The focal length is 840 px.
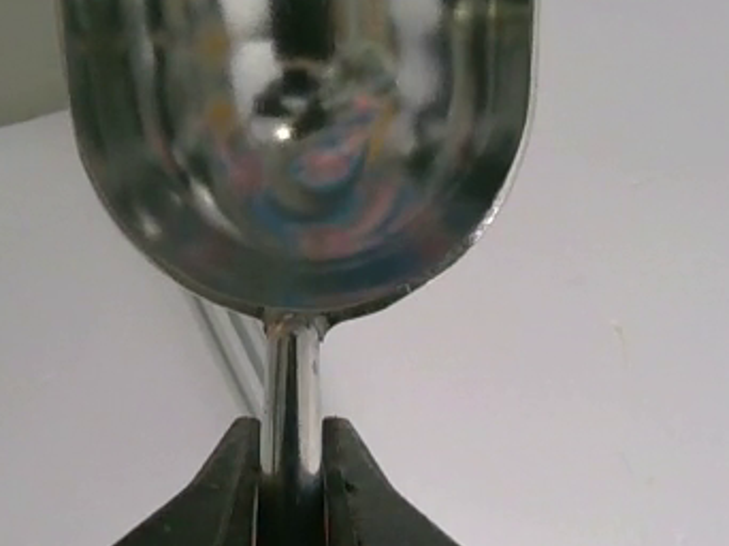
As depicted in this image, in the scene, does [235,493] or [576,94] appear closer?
[235,493]

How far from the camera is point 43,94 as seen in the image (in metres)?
0.49

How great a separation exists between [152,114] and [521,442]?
44.1cm

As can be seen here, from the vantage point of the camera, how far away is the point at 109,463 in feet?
1.82

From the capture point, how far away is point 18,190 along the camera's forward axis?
561 mm

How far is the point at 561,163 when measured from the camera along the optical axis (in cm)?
42.8

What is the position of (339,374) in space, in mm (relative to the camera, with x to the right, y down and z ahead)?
(-18, 73, 596)

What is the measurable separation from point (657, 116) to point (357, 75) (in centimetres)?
32.3

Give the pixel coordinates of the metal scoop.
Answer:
(290, 54)

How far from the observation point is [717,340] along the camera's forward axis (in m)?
0.41

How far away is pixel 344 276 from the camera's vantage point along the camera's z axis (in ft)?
0.35

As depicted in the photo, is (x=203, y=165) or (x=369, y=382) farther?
(x=369, y=382)

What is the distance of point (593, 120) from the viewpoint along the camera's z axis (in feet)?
1.35

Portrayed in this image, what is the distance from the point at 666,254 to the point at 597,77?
0.295 ft

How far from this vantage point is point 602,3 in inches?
15.34

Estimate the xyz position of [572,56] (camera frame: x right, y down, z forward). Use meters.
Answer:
(0.098, -0.102, 0.407)

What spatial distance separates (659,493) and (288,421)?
0.40 metres
